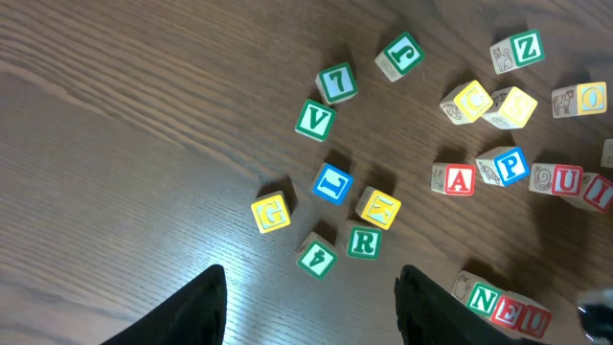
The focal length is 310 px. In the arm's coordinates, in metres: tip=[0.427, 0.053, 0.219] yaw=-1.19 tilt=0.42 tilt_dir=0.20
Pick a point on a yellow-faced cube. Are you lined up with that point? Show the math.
Yellow-faced cube: pixel (269, 206)
Going straight down, the gripper lands at: (290, 195)
Offset right in the image ≈ -0.020 m
Offset up in the image ≈ -0.006 m
Image right, in the arm's axes = (cos(yaw), sin(yaw)) = (cos(-1.19), sin(-1.19)) = (0.372, -0.928)
Image up, in the arm's axes = (-sin(yaw), cos(yaw)) = (0.928, 0.372)
Move = offset right × image right + offset up × image up = -0.020 × (0.372, -0.928) + (-0.006) × (0.928, 0.372) = (-0.013, 0.016) m
Target = tip + move = (0.427, 0.053) + (-0.013, 0.016) = (0.414, 0.069) m
Length of the move = √((-0.013)² + 0.016²) = 0.021 m
Lined up (within 0.02 m)? 0.021 ≥ 0.02, so no
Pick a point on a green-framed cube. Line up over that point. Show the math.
Green-framed cube: pixel (318, 115)
Going straight down, the gripper lands at: (290, 195)
Offset right in the image ≈ 0.025 m
Offset up in the image ≈ 0.077 m
Image right, in the arm's axes = (cos(yaw), sin(yaw)) = (cos(-1.19), sin(-1.19)) = (0.372, -0.928)
Image up, in the arm's axes = (-sin(yaw), cos(yaw)) = (0.928, 0.372)
Move = offset right × image right + offset up × image up = 0.025 × (0.372, -0.928) + 0.077 × (0.928, 0.372) = (0.081, 0.005) m
Target = tip + move = (0.427, 0.053) + (0.081, 0.005) = (0.508, 0.058) m
Length of the move = √(0.081² + 0.005²) = 0.081 m
Lined up before the move (within 0.02 m)? 0.081 ≥ 0.02, so no
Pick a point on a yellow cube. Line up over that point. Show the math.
Yellow cube: pixel (377, 207)
Going straight down, the gripper lands at: (290, 195)
Offset right in the image ≈ 0.082 m
Offset up in the image ≈ -0.007 m
Image right, in the arm's axes = (cos(yaw), sin(yaw)) = (cos(-1.19), sin(-1.19)) = (0.372, -0.928)
Image up, in the arm's axes = (-sin(yaw), cos(yaw)) = (0.928, 0.372)
Move = offset right × image right + offset up × image up = 0.082 × (0.372, -0.928) + (-0.007) × (0.928, 0.372) = (0.024, -0.079) m
Target = tip + move = (0.427, 0.053) + (0.024, -0.079) = (0.451, -0.026) m
Length of the move = √(0.024² + (-0.079)²) = 0.083 m
Lined up before the move (within 0.02 m)? 0.083 ≥ 0.02, so no
